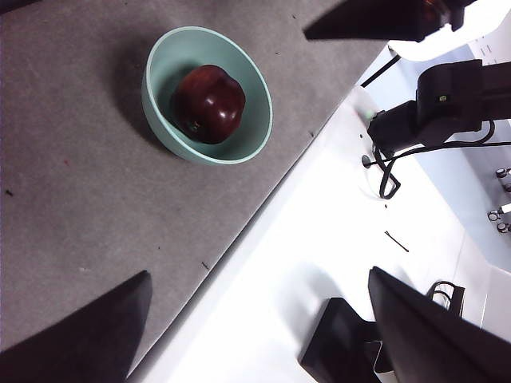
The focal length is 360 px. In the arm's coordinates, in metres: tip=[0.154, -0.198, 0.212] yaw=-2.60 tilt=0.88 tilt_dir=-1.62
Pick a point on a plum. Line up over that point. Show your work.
Plum: pixel (209, 104)
Where the gripper would land: (119, 303)
Gap right in the picture ≈ 0.040 m
Gap up in the picture ≈ 0.159 m
Picture right, in the arm's axes = (cos(yaw), sin(yaw)) = (cos(-2.60), sin(-2.60)) = (-0.857, -0.516)
Picture up, in the arm's axes = (-sin(yaw), cos(yaw)) = (0.516, -0.857)
Move = gap right * picture right + gap up * picture up = 0.040 * (-0.857, -0.516) + 0.159 * (0.516, -0.857) = (0.048, -0.157) m
Target = tip + move = (0.154, -0.198) + (0.048, -0.157) = (0.202, -0.355) m
Distance to move = sqrt(0.048^2 + (-0.157)^2) = 0.164 m
Lined up already (within 0.02 m)? 0.164 >= 0.02, so no
